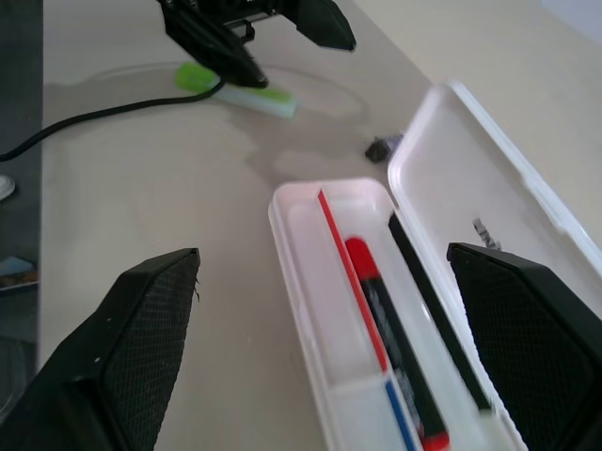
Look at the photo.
Euclidean the surface at 520,330–the surface at 55,177 = 28 cm
the surface at 486,151 camera distance = 19 cm
the surface at 483,312 / the surface at 486,151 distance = 13 cm
farther from camera (the surface at 564,357 vs the surface at 55,177) = The surface at 55,177
the surface at 483,312 camera range = 9 cm
sensor-to-surface at 134,274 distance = 8 cm
depth reading for the surface at 543,300 = 7 cm
the surface at 134,274 to the surface at 543,300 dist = 8 cm
